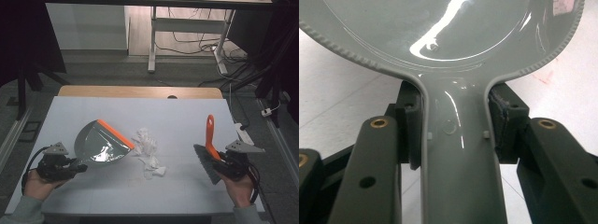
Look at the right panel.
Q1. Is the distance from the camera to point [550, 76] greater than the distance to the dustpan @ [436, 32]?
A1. yes

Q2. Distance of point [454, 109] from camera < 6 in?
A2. yes

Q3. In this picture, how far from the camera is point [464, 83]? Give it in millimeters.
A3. 97 mm

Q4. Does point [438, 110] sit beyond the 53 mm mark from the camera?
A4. yes

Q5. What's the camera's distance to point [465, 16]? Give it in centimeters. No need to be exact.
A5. 12 cm

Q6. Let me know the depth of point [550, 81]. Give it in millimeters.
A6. 220 mm

